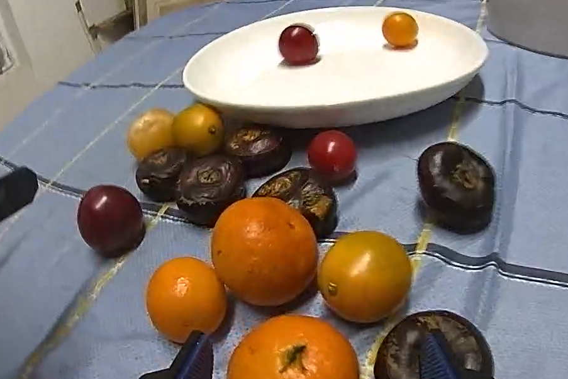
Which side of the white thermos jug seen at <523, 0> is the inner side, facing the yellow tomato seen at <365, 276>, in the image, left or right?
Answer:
left
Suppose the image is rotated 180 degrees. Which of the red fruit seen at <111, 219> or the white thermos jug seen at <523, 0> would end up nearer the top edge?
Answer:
the red fruit
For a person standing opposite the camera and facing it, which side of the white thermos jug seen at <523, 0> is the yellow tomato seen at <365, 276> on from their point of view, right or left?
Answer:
right
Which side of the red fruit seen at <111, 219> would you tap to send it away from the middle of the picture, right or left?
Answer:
right
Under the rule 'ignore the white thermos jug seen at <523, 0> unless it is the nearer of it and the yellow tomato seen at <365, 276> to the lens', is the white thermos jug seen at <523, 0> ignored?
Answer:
yes
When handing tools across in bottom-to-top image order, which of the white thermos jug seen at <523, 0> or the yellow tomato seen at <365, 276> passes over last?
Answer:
the white thermos jug
